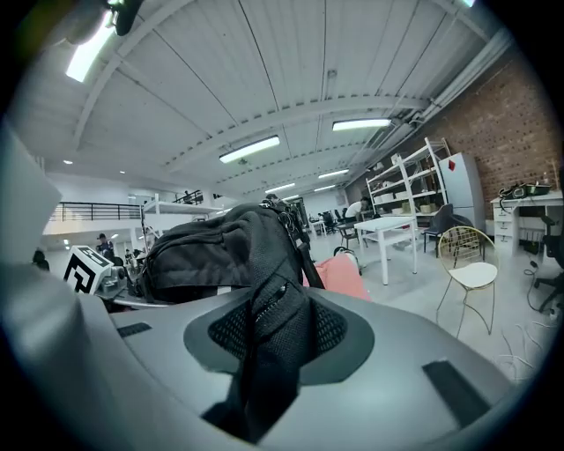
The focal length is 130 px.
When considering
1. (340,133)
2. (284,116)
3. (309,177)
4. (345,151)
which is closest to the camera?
(284,116)

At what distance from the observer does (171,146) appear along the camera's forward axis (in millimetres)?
1918

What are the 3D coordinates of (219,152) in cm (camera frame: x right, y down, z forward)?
(-142.7, -163.9, 270.6)

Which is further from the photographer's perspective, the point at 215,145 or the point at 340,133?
the point at 340,133

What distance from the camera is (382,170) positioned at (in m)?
3.704

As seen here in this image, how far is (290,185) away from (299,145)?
2230 mm

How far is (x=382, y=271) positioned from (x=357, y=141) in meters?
3.696

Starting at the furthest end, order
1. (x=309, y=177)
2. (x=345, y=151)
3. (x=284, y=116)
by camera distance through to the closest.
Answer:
1. (x=309, y=177)
2. (x=345, y=151)
3. (x=284, y=116)

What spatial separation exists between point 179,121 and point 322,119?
2.600m

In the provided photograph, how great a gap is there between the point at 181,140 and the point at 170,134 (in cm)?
25.5

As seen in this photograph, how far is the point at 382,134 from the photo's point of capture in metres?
2.530

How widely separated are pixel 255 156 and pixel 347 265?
3.510 meters

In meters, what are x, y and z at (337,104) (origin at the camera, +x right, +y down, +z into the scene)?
(0.955, -2.034, 1.716)

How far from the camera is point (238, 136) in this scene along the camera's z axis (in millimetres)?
2044

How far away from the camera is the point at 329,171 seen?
16.768 feet

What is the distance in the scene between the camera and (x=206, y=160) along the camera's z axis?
112.33 inches

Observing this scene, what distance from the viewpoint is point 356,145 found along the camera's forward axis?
3.499 m

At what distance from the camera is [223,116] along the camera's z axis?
67.87 inches

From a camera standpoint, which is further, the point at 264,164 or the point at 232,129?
the point at 264,164

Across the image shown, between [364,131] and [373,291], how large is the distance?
3717 mm

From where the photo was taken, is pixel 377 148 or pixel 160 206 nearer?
pixel 160 206

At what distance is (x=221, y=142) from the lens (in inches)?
82.55

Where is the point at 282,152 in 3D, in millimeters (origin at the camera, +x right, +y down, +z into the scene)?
(18, -1950, 3407)
